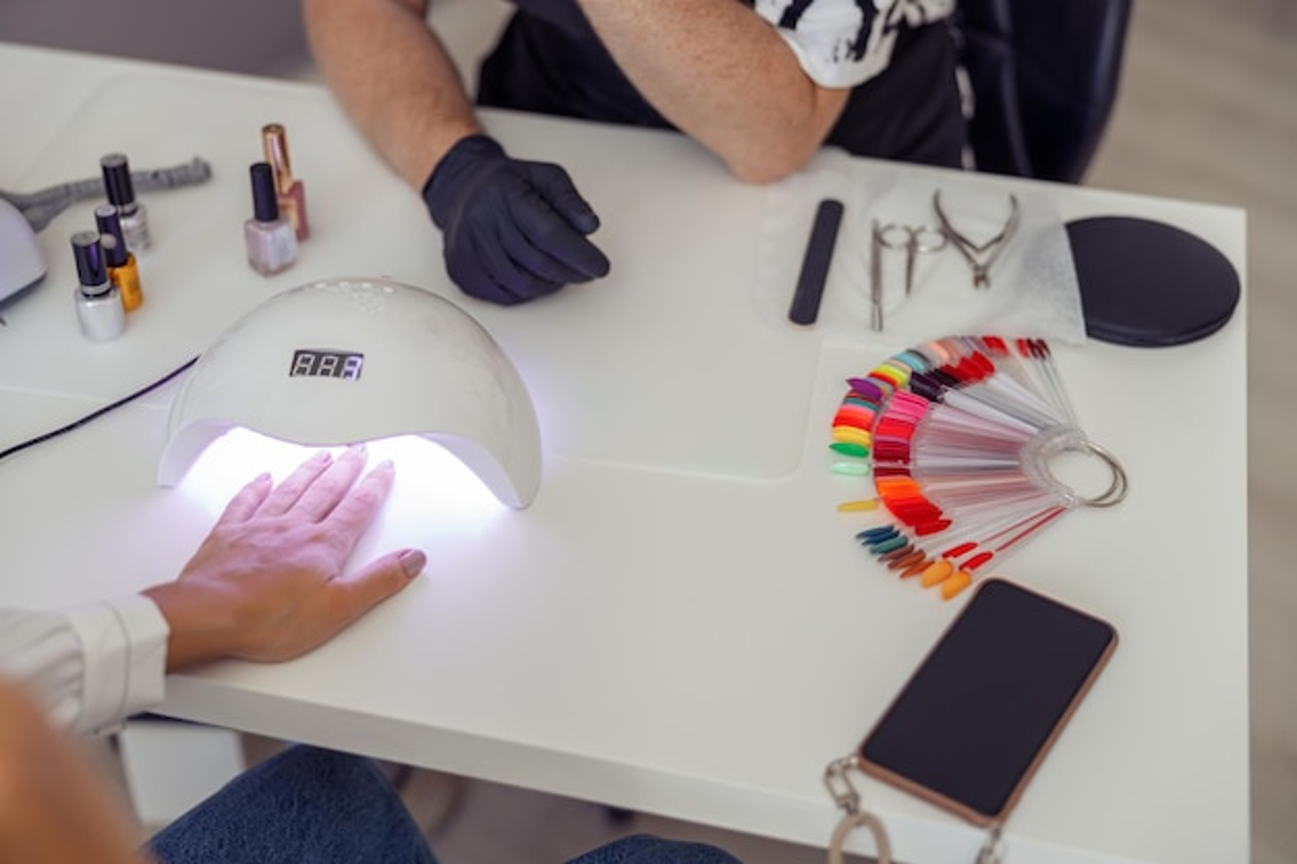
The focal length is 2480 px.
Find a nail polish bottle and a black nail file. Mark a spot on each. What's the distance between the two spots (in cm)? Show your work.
Nail polish bottle: pixel (286, 179), depth ≈ 162.2 cm
Black nail file: pixel (817, 264), depth ≈ 161.9 cm
Gap in the image plane ≈ 35.1 cm
Depth gap = 162.2 - 161.9 = 0.3 cm
Straight-line distance = √(gap in the image plane² + depth gap²) = √(35.1² + 0.3²) = 35.1 cm
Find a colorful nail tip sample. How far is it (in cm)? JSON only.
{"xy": [960, 454], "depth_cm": 148.7}
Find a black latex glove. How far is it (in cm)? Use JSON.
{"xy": [510, 224], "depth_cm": 157.5}
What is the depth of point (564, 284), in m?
1.60
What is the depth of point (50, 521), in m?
1.43
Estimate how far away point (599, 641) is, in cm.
137.2
